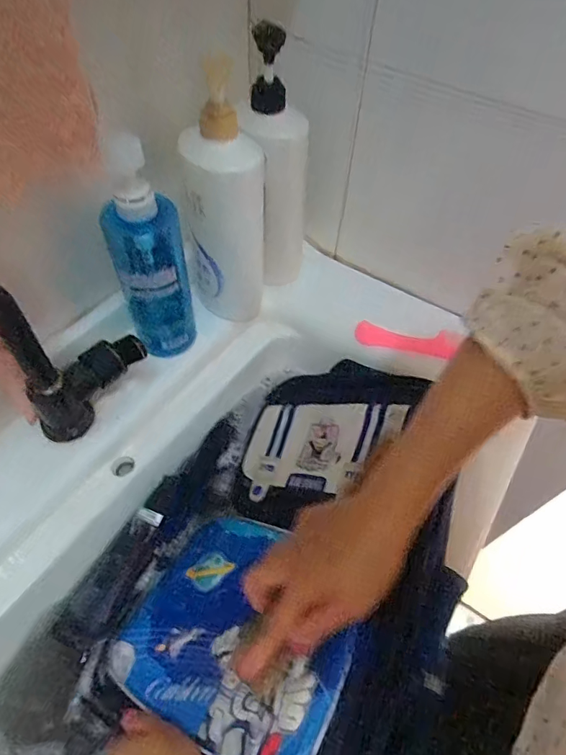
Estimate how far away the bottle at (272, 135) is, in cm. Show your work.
Edge pixels: (253, 23), (295, 280)
Physical span: about 29.0 cm
Span in pixels = sqrt((295 - 253)^2 + (280 - 23)^2) = 260 px
Focal length: about 450 px
Distance from the camera = focal length * physical span / span in pixels = 450 * 29.0 / 260 = 50.2 cm
